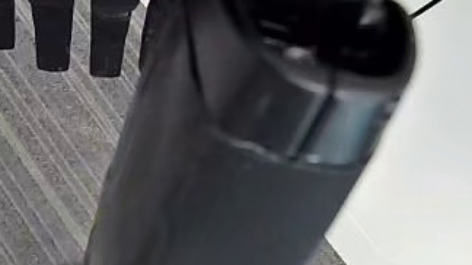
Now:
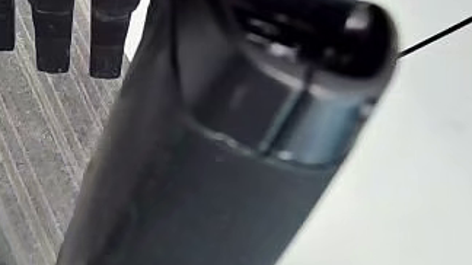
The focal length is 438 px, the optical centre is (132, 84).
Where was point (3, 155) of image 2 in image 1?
[54, 156]
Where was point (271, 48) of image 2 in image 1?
on the gripper
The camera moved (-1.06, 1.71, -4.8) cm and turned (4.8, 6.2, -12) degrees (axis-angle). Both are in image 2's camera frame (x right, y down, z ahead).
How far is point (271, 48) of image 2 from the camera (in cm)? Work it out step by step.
Same point in image 1: it moves with the camera, so can't triangulate
Depth by eye ≈ 5.1 cm
